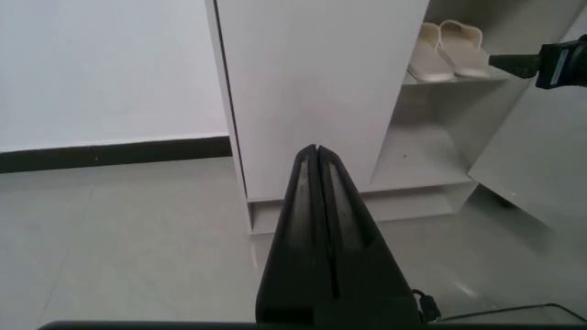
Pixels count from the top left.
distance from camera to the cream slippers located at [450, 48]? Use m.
0.474 m

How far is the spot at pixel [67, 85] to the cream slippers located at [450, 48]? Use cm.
68.7 cm

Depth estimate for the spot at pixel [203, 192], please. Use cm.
66.4 cm

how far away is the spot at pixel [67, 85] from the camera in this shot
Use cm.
56.6 cm

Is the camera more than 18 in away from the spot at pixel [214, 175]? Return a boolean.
true

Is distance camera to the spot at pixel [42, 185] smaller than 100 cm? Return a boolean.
true

